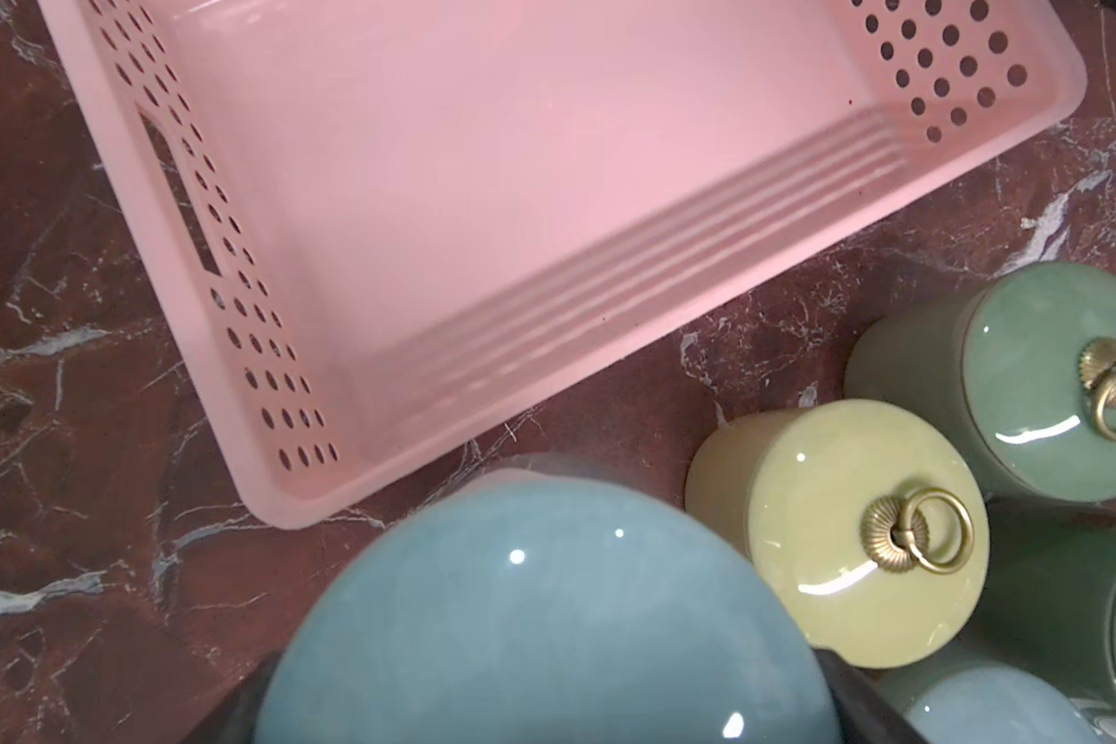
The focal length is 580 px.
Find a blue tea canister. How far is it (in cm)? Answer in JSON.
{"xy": [551, 680], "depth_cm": 7.0}
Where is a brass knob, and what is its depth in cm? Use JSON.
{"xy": [1115, 378], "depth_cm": 18.9}
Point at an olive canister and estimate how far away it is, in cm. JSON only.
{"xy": [1035, 363], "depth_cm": 20.0}
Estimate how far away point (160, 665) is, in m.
0.255
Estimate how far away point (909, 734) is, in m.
0.072
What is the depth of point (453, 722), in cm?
6.8
